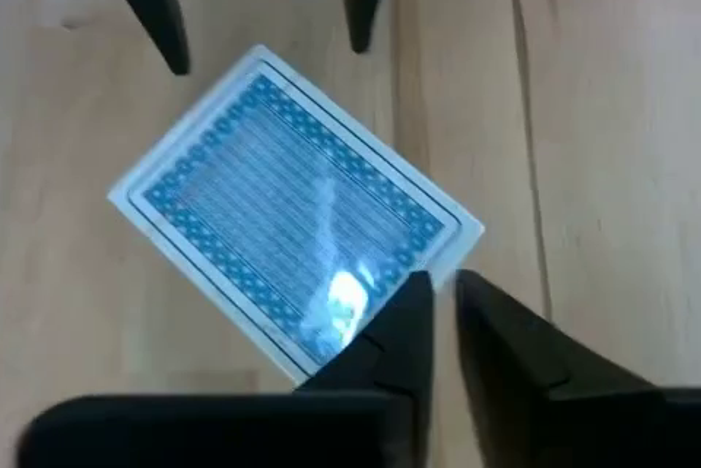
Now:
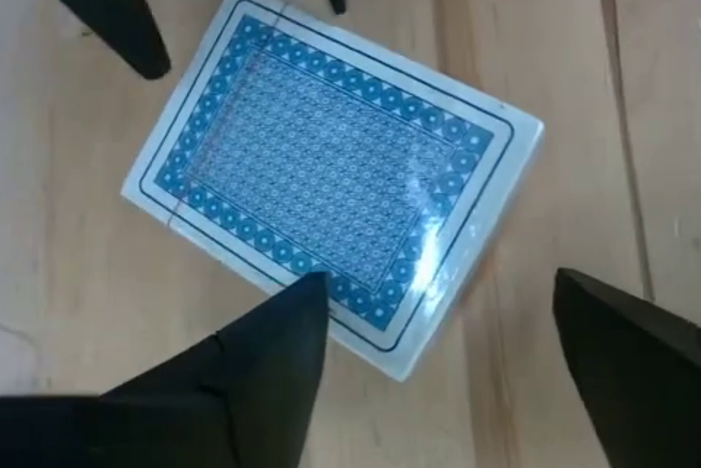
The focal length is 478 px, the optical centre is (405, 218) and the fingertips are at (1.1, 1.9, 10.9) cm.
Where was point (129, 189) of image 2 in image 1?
[116, 195]
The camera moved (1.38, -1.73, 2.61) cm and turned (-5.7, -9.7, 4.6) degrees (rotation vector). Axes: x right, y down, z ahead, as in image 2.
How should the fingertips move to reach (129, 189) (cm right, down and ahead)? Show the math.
In image 1: (116, 195)
Lens distortion: small
Without the rotation = (116, 195) rotated by (5.7, 9.7, -4.6) degrees = (213, 169)
Disparity in x = 213 - 129 = 84 px
Pixels from centre = 213 - 405 = -192 px
Depth = (focal length × move right - pixels from centre × move ahead) / disparity = (478 × 1.38 - (-192) × 2.61) / 84 = (659.64 - (-501.12)) / 84 = 1160.76 / 84 = 13.8 cm
Right of the camera = (x - centre x) × depth / focal length = (129 - 405) × 13.8 / 478 = -8.0 cm
Down from the camera = (y - centre y) × depth / focal length = (189 - 218) × 13.8 / 478 = -0.8 cm
Offset = (right, down, depth) - fingertips = (-8.0, -0.8, 13.8) - (1.1, 1.9, 10.9) = (-9.1, -2.7, 2.9) cm
Would closing now pinch that exact spot? no
